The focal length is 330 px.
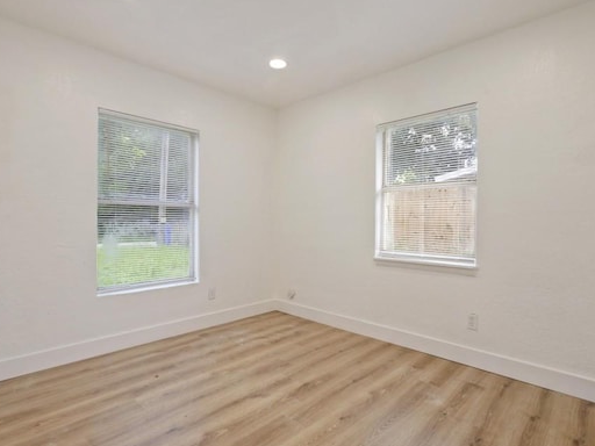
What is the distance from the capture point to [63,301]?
2.89m

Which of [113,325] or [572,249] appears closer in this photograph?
[572,249]

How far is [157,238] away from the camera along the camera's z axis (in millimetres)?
3544

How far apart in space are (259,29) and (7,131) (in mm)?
2062

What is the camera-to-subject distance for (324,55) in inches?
120

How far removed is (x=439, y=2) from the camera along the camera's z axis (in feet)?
7.50

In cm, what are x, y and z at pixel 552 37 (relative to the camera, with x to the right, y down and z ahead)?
(185, -134, 234)

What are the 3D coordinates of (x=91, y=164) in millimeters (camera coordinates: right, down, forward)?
(-1789, -508, 3041)

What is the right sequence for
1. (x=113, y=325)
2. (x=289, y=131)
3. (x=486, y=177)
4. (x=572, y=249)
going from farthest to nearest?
(x=289, y=131), (x=113, y=325), (x=486, y=177), (x=572, y=249)

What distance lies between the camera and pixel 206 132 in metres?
3.83

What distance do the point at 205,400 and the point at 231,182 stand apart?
2475mm

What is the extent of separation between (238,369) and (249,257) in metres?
1.73

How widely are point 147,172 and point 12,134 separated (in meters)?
1.03

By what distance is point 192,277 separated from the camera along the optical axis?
3.80m

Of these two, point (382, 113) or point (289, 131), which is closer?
point (382, 113)

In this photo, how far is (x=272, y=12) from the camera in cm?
246

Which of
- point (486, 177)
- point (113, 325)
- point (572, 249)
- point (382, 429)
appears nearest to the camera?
point (382, 429)

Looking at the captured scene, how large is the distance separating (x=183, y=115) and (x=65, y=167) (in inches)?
48.2

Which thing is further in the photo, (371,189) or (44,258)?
(371,189)

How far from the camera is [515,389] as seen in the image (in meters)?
2.29

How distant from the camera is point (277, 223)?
449cm

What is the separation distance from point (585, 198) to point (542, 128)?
59 cm

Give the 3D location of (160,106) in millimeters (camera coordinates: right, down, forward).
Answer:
(-1362, -1171, 3479)
